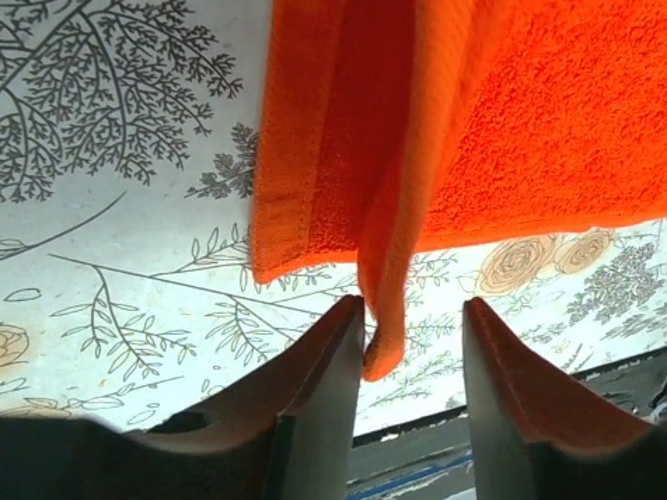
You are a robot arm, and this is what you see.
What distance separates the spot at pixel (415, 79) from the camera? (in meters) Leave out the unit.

0.126

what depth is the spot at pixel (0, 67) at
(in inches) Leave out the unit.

4.3

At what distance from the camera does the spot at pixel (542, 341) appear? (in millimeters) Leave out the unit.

306

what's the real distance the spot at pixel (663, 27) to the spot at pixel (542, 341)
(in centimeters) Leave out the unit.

18.9

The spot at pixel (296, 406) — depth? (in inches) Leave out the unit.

3.1

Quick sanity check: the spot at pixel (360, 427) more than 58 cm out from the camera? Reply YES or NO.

NO

